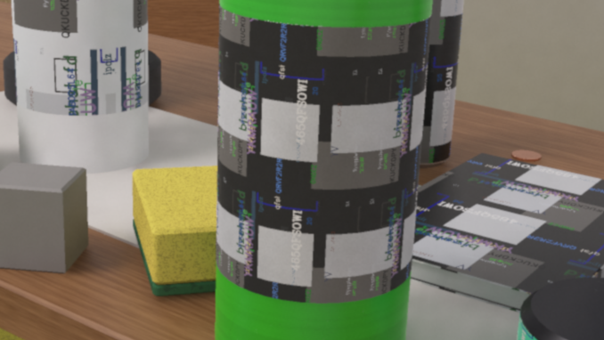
the book @ (518, 229) vs the coin @ (526, 156) closest = The book
measured depth of the point at (72, 206) = 55 centimeters
closer one (the point at (379, 327), the block @ (36, 217)) = The point at (379, 327)
the point at (197, 244) depth value = 51 centimeters
the point at (215, 5) depth estimate = 195 centimeters
Euclidean the block @ (36, 217)–the point at (379, 327) = 20 centimeters
the point at (77, 255) depth estimate = 56 centimeters
range offset the point at (63, 13) behind the point at (430, 256) = 11 centimeters
